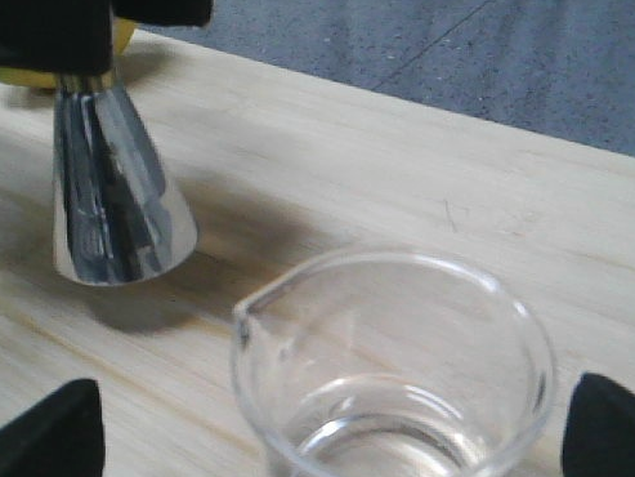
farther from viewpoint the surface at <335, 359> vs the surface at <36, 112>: The surface at <36, 112>.
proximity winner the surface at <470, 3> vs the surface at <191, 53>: The surface at <191, 53>.
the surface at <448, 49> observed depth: 15.4 inches.
